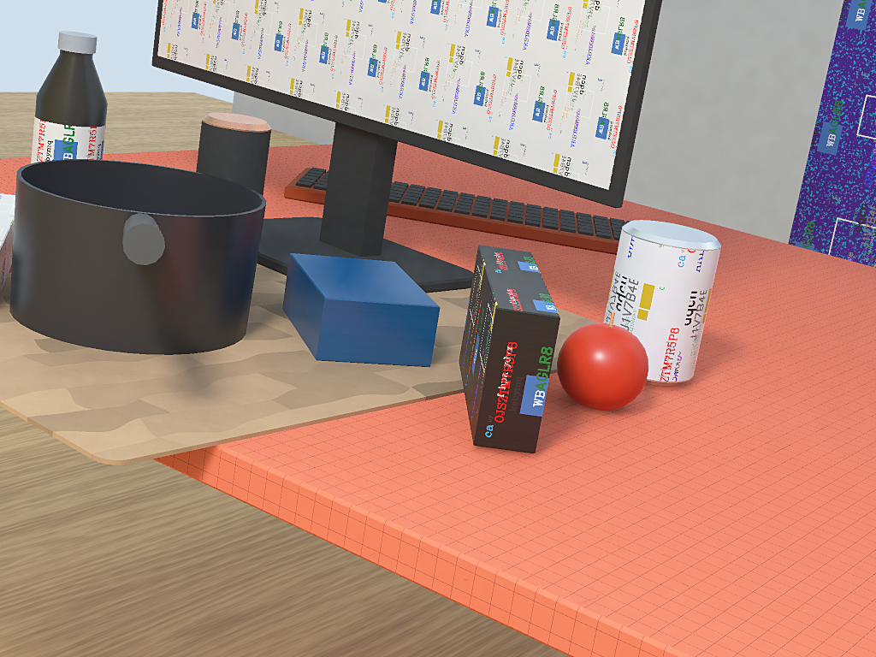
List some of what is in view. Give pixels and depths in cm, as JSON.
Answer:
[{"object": "monitor", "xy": [428, 93], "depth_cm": 118.6}, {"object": "can", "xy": [664, 293], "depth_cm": 104.7}]

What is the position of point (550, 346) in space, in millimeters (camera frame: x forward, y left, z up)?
(867, -67, -10)

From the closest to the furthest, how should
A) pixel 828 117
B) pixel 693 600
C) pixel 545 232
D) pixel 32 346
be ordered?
pixel 693 600
pixel 32 346
pixel 545 232
pixel 828 117

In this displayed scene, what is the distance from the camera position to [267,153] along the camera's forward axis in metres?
1.109

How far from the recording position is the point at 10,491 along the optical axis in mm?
2387

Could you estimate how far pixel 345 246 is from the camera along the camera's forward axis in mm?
1285

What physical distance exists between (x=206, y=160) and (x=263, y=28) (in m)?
0.268

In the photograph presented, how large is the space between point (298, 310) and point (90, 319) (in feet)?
0.552

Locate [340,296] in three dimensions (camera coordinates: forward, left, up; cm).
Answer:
(99.5, 6.7, 2.2)

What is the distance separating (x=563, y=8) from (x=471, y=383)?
0.320 meters

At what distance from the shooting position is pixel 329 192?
4.241 ft

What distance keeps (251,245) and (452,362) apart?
169mm

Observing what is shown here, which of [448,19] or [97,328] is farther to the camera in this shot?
[448,19]

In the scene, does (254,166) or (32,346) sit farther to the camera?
(254,166)

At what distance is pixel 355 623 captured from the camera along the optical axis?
213.6cm

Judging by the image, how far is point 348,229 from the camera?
4.200ft

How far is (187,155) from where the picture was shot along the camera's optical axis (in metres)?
1.686

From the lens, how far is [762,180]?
15.858 ft
